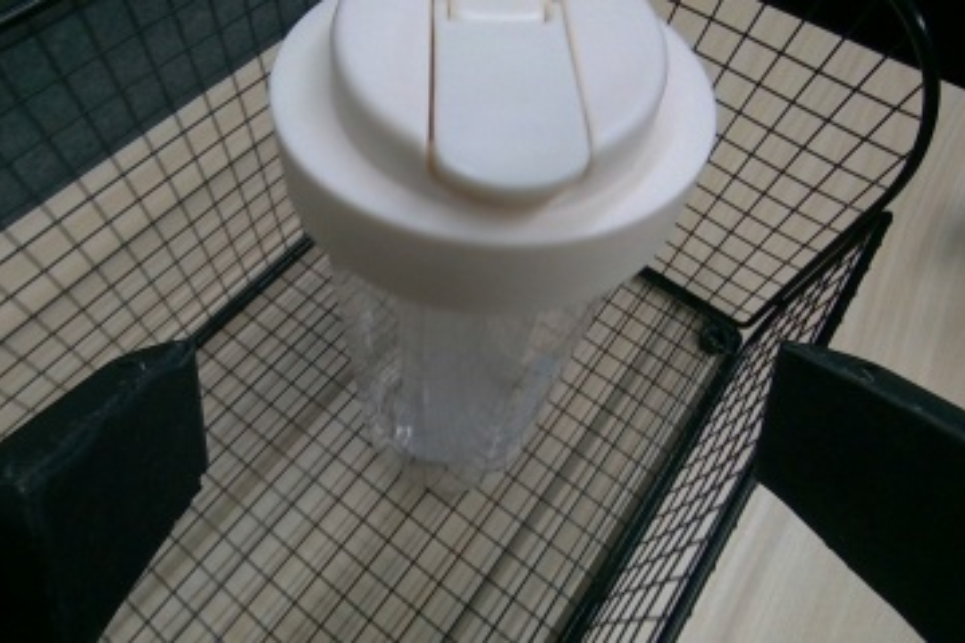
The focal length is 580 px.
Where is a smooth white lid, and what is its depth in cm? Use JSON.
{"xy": [494, 124], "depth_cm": 8.5}
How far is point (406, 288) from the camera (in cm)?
10.1
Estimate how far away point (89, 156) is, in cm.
114.0
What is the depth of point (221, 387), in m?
0.27
